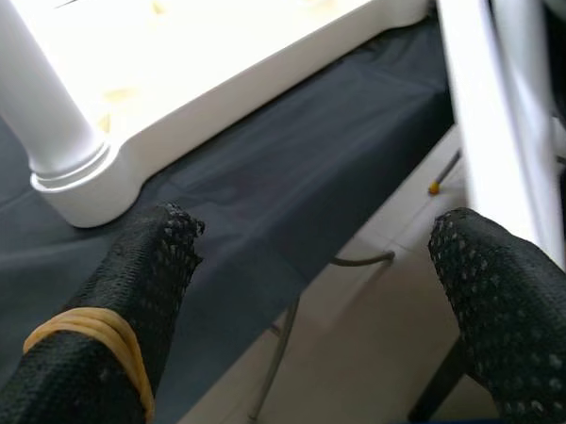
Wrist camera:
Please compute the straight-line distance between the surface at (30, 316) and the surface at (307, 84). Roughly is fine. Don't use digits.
Twenty-seven centimetres.
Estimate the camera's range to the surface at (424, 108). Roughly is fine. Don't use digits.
Twenty-nine centimetres.
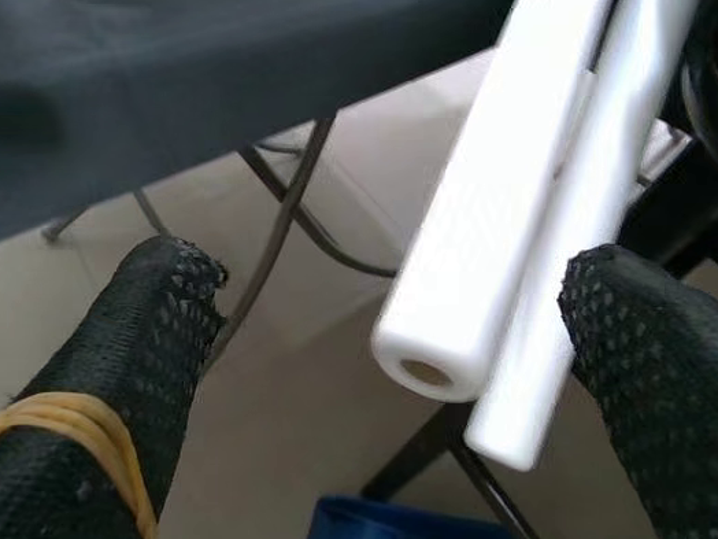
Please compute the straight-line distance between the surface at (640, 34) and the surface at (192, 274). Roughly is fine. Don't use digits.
Twenty-two centimetres.
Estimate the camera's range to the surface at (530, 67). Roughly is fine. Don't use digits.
Eighteen centimetres.
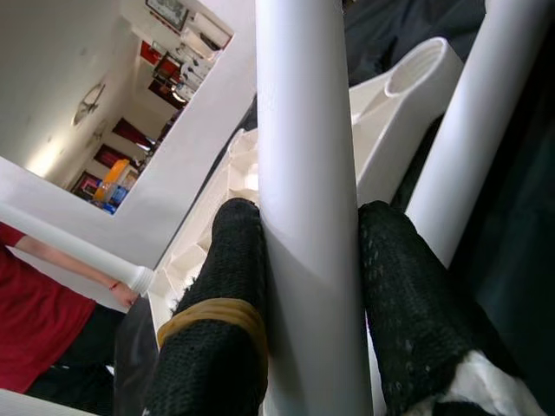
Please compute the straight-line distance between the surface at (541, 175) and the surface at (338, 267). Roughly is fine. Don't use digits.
Eighteen centimetres.
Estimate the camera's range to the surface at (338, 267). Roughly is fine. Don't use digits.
Eight centimetres.
